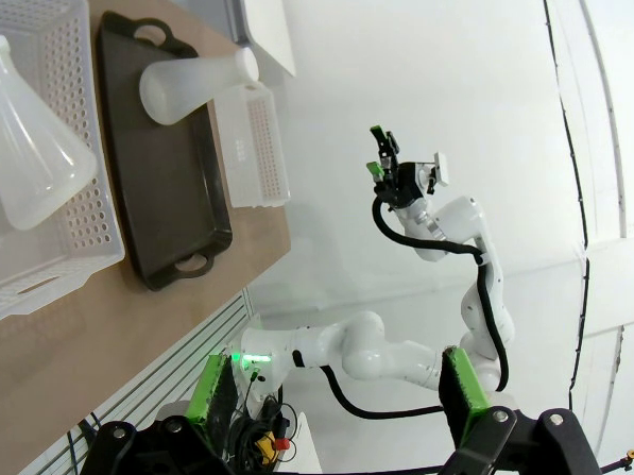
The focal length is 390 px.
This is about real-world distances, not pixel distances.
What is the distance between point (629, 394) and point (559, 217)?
122.3 centimetres

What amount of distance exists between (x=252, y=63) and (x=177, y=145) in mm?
199

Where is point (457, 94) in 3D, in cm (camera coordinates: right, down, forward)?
(60.4, -62.4, 151.9)

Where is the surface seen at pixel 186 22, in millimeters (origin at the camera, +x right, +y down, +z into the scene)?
(-269, -440, 677)

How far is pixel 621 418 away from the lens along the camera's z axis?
5.240 feet

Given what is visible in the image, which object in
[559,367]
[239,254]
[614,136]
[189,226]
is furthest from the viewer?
[559,367]

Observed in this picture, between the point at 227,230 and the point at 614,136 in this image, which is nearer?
the point at 227,230

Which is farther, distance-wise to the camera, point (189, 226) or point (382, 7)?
point (382, 7)

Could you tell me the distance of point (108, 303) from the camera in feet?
1.366

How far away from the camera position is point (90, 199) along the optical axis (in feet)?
1.125

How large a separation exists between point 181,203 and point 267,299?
4.678 ft

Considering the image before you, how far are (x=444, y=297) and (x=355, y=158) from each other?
77.4 centimetres

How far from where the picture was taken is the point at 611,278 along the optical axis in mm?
1486

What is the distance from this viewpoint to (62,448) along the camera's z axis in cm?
38.5

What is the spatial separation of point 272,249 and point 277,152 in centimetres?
24.9

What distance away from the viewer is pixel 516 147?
1501 mm

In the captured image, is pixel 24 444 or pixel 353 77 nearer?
pixel 24 444

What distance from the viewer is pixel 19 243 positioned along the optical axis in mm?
299

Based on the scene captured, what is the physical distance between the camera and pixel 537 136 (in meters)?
1.466

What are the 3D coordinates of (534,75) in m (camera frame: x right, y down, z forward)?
(0.959, -0.720, 1.415)

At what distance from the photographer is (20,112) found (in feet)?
0.797

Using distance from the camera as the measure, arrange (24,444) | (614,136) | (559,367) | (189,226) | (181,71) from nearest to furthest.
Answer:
(24,444), (181,71), (189,226), (614,136), (559,367)

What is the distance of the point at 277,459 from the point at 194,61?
1.037 m
